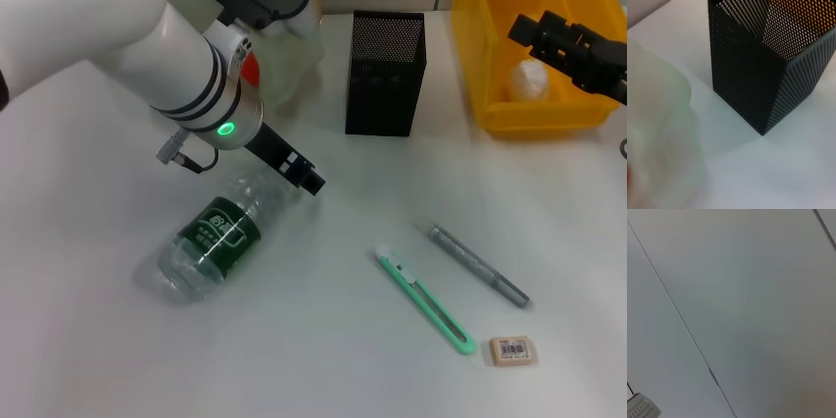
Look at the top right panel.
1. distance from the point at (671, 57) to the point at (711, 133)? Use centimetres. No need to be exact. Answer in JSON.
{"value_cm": 10}
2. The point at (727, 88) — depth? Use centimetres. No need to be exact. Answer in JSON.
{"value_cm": 23}
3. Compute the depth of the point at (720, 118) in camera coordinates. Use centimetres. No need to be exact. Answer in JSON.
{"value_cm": 25}
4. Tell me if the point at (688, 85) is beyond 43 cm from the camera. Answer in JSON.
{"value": false}
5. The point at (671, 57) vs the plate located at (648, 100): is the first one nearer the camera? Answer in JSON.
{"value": false}
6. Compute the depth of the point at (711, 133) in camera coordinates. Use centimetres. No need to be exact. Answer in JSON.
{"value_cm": 24}
